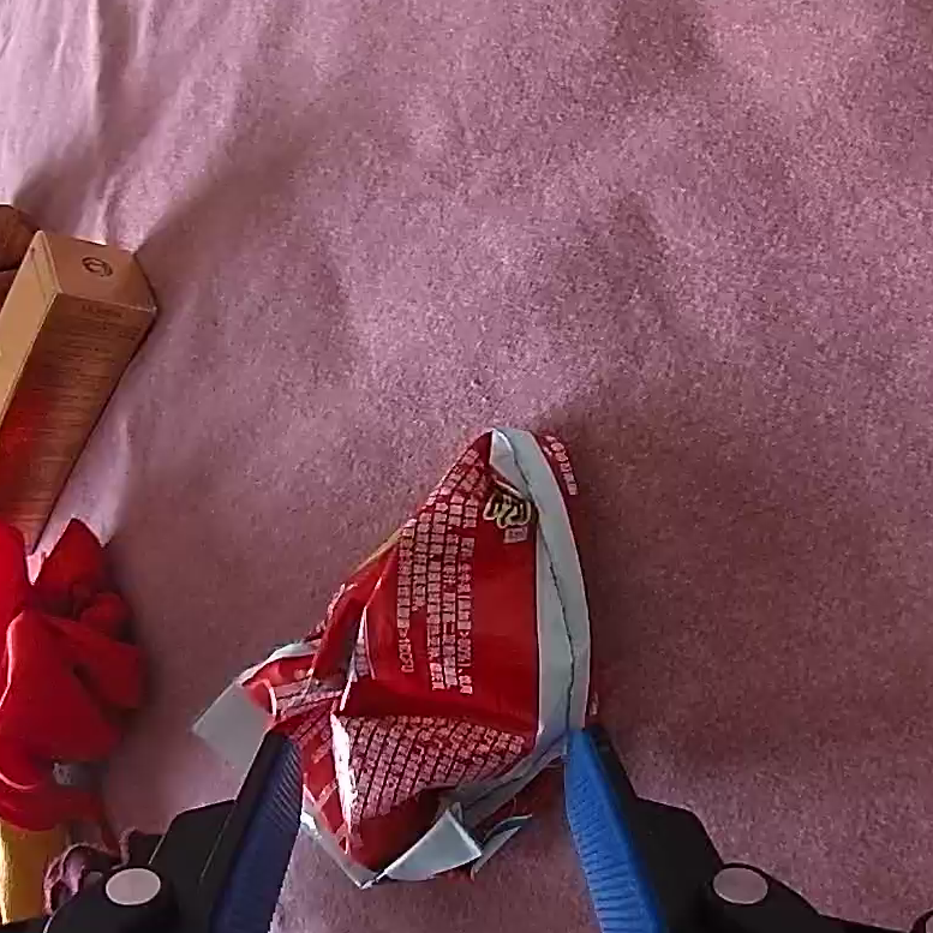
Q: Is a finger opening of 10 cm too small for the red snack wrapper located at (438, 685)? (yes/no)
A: No
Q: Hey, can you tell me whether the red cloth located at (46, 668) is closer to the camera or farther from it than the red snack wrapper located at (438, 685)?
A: Farther
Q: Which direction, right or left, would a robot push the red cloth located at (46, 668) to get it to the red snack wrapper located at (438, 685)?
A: Right
